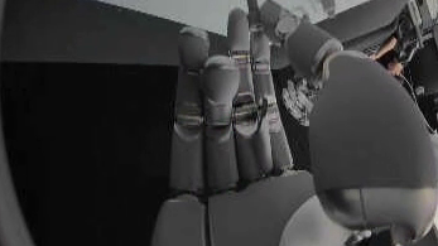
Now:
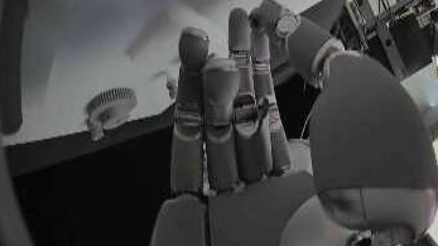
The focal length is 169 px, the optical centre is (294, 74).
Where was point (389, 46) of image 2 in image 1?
out of view
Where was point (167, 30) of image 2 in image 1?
out of view
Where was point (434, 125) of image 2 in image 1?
out of view
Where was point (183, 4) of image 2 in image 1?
out of view
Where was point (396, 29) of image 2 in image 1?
out of view
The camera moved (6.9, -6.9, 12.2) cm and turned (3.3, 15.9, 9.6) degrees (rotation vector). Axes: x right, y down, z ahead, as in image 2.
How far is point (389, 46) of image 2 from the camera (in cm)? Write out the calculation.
In image 1: out of view, so can't triangulate
Depth ~ 100.0 cm
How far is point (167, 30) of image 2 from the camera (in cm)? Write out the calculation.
In image 1: out of view, so can't triangulate
Depth ~ 11.3 cm
